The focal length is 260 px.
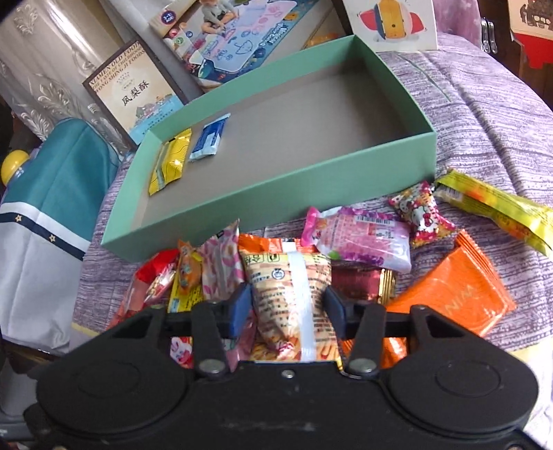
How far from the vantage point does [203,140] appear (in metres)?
0.347

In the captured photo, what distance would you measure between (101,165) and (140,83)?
22.8 cm

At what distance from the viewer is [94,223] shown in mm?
458

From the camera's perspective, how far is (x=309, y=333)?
11.5cm

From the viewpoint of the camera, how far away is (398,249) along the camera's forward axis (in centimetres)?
17.0

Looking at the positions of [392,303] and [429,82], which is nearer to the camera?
[392,303]

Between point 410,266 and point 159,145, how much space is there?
44.4 cm

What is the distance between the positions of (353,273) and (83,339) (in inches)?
16.50

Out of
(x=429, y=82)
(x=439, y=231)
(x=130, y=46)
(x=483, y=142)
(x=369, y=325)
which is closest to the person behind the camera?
(x=369, y=325)

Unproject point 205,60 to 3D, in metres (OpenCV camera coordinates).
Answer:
(-0.158, -0.327, 0.408)

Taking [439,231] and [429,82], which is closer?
[439,231]

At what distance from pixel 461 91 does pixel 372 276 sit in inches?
9.83

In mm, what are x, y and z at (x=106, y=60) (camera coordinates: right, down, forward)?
(-389, -361, 360)

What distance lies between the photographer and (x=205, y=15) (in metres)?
0.322

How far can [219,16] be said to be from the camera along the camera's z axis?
12.87 inches

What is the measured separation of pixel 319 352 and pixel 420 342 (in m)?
0.061

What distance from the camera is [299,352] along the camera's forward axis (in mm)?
110

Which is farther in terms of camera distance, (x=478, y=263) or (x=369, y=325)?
(x=478, y=263)

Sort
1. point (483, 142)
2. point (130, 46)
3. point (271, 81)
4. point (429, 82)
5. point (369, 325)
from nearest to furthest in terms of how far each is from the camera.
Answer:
point (369, 325) < point (483, 142) < point (429, 82) < point (271, 81) < point (130, 46)

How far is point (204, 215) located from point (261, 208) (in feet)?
0.172

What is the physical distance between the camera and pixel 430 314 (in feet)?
0.248

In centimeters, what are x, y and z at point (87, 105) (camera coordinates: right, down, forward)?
(-47.4, -29.3, 42.0)

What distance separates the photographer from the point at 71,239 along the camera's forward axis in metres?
0.393
